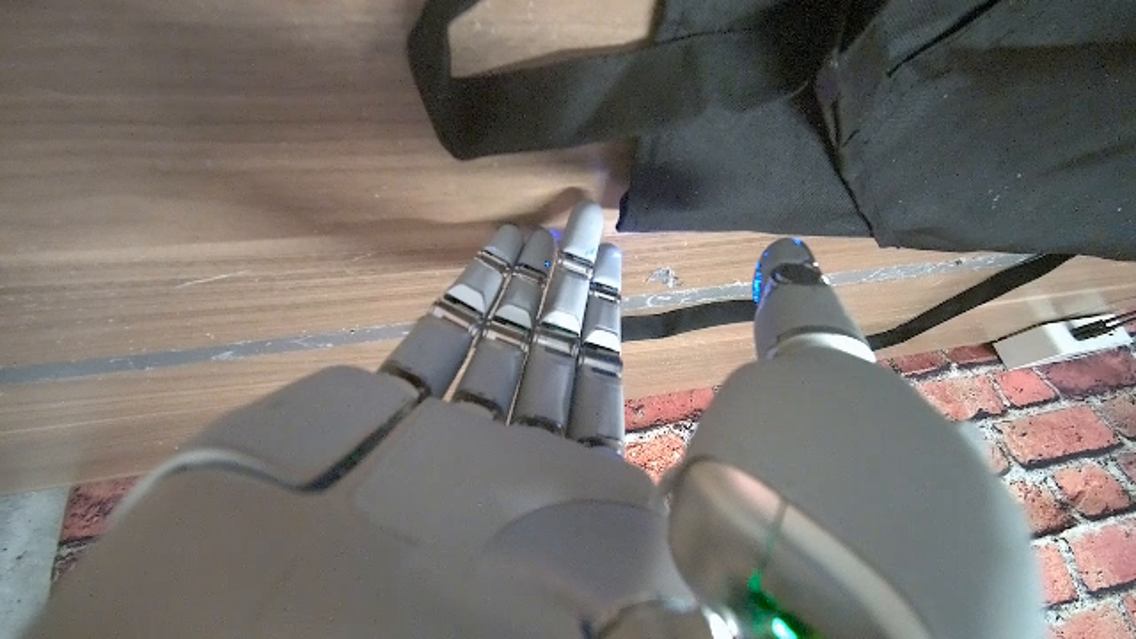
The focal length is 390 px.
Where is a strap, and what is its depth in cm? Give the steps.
Position in the image: (609, 96)
Edge pixels: (416, 79), (808, 79)
Apparent size = 808 - 416 = 392 px
Physical size: about 11.6 cm
Distance = focal length * physical size / apparent size = 390 * 11.6 / 392 = 11.5 cm
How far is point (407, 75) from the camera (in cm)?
10.7
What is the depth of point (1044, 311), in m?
0.441
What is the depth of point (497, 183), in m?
0.144
